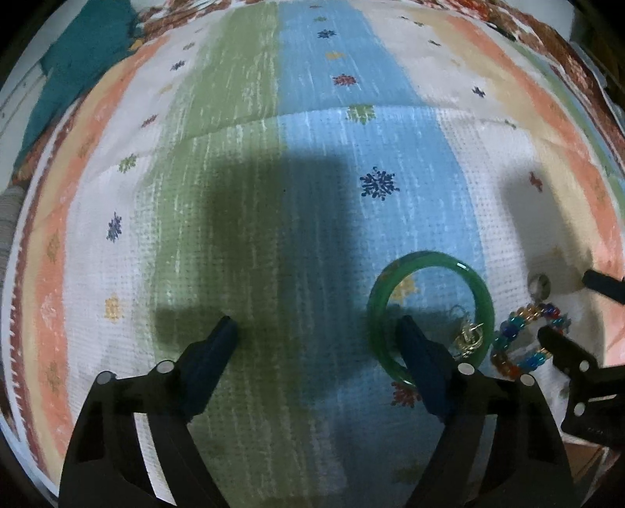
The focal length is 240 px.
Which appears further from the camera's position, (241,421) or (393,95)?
(393,95)

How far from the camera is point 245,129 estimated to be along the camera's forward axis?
0.148m

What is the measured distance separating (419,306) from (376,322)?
0.025m

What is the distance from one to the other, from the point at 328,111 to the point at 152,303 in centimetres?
17.2

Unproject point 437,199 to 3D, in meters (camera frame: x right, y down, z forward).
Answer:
(0.072, -0.035, 0.128)

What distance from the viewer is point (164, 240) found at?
12.7 cm

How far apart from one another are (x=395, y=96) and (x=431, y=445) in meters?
0.242

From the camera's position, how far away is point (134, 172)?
5.64 inches

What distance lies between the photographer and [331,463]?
0.301ft

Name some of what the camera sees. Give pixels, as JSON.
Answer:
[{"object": "green bangle", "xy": [430, 259]}, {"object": "silver ring", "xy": [539, 283]}, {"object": "multicoloured bead bracelet", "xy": [520, 319]}, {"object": "grey striped cushion", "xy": [8, 211]}, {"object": "teal cloth", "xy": [78, 59]}]

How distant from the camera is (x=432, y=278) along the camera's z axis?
11.8 cm

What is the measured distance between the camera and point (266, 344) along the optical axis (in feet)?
0.365

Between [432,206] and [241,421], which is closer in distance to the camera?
[241,421]

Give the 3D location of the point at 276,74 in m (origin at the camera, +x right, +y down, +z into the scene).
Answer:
(-0.036, -0.165, 0.168)

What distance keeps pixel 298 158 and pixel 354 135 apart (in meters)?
0.041

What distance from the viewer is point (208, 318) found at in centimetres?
11.5

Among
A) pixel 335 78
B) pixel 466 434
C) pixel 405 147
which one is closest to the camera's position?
pixel 466 434

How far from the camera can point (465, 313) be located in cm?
11.2
